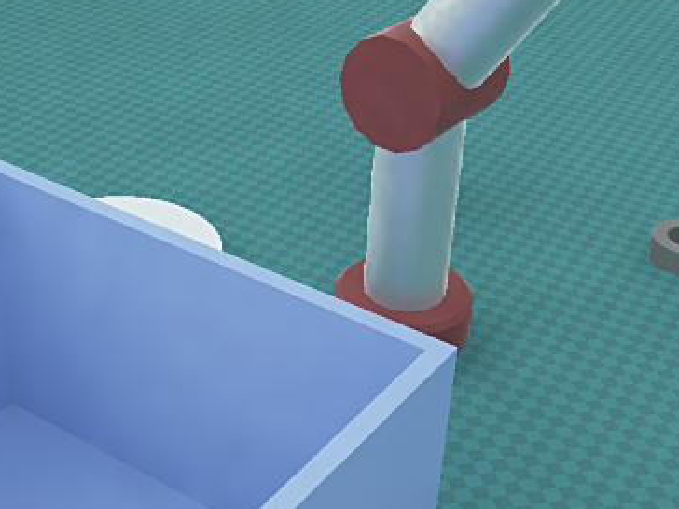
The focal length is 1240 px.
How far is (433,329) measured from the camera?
812 mm

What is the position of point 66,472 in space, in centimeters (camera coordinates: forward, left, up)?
(71.7, 16.0, -12.8)

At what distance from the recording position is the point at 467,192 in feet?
3.410

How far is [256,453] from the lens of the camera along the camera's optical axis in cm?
65.6

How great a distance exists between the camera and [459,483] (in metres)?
0.735

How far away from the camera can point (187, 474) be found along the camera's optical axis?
69.8 cm

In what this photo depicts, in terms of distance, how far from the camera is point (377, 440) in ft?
1.693

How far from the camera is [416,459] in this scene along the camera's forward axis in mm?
565

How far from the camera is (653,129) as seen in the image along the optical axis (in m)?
1.163

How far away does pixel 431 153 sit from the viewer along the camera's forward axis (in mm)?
762
